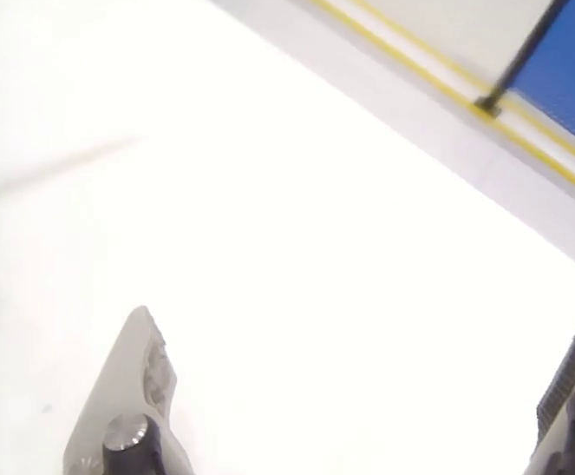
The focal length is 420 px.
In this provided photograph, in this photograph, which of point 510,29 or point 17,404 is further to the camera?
point 510,29

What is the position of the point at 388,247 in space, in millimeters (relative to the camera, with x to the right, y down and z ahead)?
(91, 10, 385)

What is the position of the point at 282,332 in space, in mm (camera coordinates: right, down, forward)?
(-6, 69, 305)

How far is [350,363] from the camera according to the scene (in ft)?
0.98

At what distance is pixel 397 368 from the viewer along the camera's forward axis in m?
0.30

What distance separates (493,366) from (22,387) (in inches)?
12.88

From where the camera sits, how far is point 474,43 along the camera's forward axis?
196.9 centimetres

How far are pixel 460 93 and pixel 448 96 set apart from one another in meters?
0.09

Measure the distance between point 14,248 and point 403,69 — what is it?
1.96 meters

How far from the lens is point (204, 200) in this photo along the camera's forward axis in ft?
1.22

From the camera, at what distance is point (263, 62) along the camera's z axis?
532 millimetres

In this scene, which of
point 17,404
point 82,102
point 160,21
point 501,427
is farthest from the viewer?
point 160,21

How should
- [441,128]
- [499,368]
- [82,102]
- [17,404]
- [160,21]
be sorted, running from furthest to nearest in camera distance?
[441,128] > [160,21] > [82,102] > [499,368] > [17,404]

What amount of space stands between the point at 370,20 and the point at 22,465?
2354 mm

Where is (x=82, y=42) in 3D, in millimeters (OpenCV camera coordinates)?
(-198, -189, 467)

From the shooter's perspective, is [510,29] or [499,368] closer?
[499,368]

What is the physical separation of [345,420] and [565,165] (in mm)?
2073

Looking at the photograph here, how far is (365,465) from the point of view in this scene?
0.828 feet

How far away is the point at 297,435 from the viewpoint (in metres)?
0.26

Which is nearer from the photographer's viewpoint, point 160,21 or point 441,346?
point 441,346

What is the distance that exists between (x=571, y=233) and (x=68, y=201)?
5.744ft

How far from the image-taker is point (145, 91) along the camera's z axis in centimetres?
44.1

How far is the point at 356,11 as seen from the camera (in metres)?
2.19
